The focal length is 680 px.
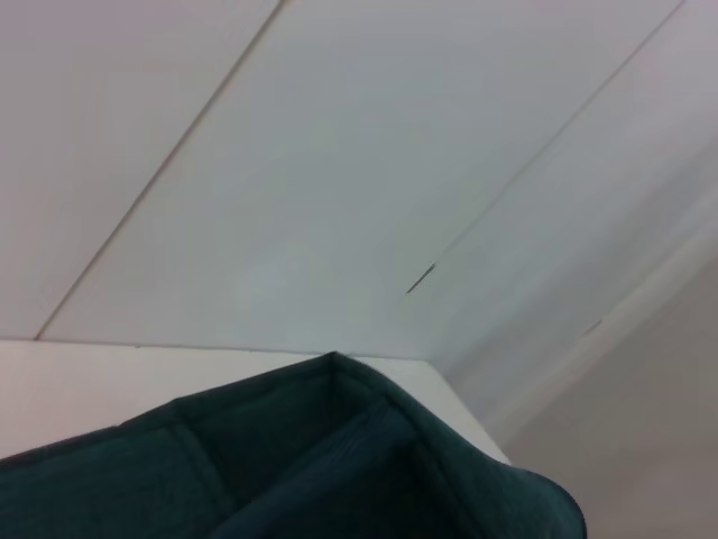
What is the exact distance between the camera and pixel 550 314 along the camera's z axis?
1.139 meters

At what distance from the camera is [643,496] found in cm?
165.6

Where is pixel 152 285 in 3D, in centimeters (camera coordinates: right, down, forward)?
(-14.2, 0.9, 48.8)

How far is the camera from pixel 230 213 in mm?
477

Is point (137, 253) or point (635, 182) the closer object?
point (137, 253)

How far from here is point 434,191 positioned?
2.012 feet

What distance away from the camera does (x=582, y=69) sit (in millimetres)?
603

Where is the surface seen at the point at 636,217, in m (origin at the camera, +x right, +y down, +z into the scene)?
(0.418, -0.082, 1.013)

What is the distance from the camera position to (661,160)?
0.890 metres

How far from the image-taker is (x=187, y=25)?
0.349m

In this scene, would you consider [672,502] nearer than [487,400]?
No

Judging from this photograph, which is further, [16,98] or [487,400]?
[487,400]

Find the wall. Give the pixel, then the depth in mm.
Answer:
[338,168], 508 mm

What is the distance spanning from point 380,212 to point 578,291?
652 millimetres

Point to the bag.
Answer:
(338, 460)

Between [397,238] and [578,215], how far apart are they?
33.5 cm

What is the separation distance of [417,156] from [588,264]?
586mm

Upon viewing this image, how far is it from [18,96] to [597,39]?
458 mm

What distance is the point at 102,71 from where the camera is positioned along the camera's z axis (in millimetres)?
342
